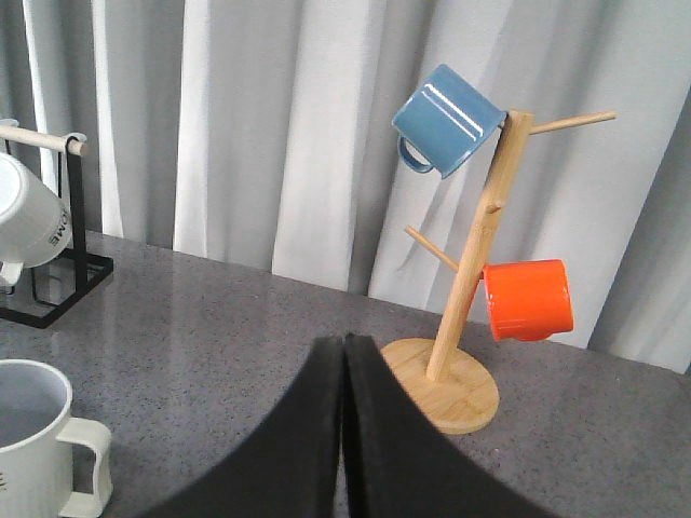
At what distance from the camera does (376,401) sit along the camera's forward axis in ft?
0.278

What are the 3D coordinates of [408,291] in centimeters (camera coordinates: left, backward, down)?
(-8.7, -69.0, 5.9)

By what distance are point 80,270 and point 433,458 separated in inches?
23.34

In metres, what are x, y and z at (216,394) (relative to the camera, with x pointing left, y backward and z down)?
(0.116, -0.495, 0.137)

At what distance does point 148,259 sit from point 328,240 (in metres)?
0.232

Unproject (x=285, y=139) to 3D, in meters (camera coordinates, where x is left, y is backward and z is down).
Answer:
(0.071, -0.670, -0.135)

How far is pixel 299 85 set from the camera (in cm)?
60.5

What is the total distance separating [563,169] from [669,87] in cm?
12.3

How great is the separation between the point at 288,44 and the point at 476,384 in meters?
0.432

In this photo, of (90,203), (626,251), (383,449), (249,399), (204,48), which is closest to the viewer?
(383,449)

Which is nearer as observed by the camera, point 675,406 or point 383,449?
point 383,449

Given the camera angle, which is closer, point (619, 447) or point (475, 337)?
point (619, 447)

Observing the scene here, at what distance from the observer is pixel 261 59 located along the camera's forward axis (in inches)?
24.66

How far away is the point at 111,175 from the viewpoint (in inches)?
26.90

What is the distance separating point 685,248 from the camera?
0.593 metres

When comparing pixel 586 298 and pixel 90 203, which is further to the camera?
pixel 90 203

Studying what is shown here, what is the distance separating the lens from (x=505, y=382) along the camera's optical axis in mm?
583

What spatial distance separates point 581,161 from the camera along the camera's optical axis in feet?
1.870

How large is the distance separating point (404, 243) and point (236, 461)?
59.9 centimetres

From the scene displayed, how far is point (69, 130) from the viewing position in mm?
690

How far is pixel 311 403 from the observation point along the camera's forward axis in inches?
3.31

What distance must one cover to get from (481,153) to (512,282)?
172 mm

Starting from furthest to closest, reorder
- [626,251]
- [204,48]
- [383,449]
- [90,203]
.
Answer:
[90,203] → [626,251] → [204,48] → [383,449]
